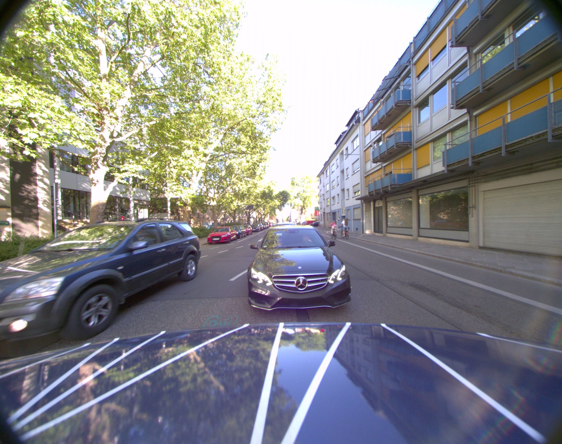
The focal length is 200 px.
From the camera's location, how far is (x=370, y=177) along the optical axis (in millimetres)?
19693

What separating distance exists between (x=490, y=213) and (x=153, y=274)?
1236cm

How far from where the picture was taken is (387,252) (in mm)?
10372

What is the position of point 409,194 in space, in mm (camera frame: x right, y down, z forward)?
(8859, -2092, 13775)

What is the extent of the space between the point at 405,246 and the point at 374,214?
8.00 m

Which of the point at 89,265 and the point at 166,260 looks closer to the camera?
the point at 89,265

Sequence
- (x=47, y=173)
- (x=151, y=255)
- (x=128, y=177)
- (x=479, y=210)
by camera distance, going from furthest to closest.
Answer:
(x=47, y=173), (x=128, y=177), (x=479, y=210), (x=151, y=255)

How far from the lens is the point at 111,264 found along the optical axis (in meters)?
3.26

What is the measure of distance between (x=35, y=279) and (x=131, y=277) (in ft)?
3.63

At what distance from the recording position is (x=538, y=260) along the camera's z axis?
22.2 ft

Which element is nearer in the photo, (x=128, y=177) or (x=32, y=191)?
(x=128, y=177)

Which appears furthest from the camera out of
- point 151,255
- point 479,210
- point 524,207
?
point 479,210

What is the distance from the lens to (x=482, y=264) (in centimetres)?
691

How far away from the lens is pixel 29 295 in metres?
2.36

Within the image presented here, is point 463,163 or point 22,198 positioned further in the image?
point 22,198

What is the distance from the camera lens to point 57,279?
8.71 ft

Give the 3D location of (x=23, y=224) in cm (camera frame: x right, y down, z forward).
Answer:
(-1659, 2, 1268)

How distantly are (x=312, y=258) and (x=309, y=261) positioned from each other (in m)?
0.08

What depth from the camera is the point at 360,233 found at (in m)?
21.9

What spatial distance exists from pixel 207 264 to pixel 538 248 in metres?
12.2

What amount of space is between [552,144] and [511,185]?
282 centimetres

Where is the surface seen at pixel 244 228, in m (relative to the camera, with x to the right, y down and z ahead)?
(-4.54, 0.49, 23.63)

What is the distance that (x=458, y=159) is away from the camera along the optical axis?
819 cm
